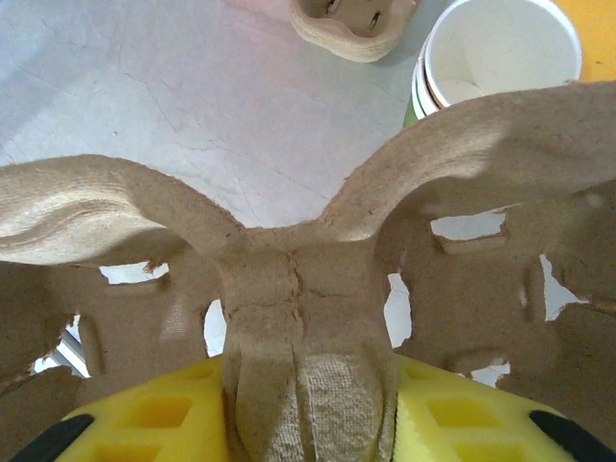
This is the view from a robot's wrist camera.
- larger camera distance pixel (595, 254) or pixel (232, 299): pixel (595, 254)
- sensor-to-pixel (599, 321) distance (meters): 0.099
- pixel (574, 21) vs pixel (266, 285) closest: pixel (266, 285)
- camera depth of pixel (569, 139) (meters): 0.068
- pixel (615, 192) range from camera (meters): 0.089
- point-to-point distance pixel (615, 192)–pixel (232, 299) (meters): 0.092
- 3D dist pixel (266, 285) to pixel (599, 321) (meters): 0.091
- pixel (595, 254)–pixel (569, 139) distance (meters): 0.045
